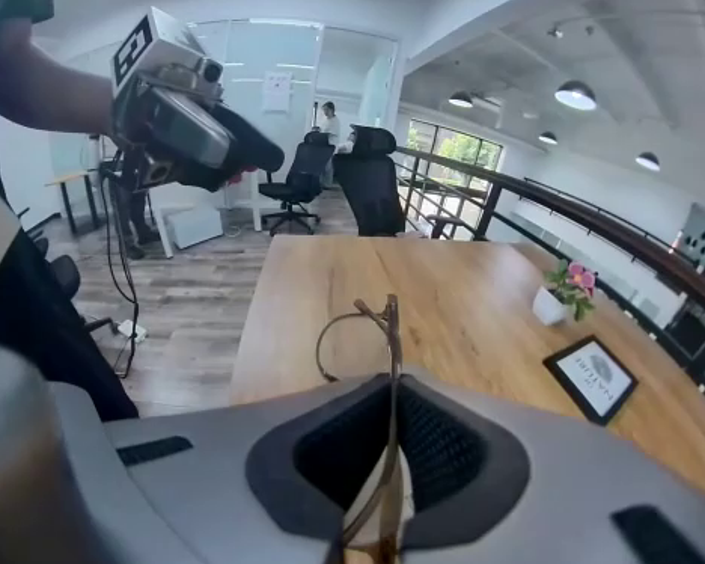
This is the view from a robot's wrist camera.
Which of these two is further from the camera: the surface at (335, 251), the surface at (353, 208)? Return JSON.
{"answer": "surface at (353, 208)"}
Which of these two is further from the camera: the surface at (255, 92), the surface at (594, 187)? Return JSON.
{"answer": "surface at (594, 187)"}
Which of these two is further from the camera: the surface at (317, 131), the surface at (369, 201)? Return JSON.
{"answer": "surface at (317, 131)"}
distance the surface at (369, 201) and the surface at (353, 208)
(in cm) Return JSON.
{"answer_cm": 12}
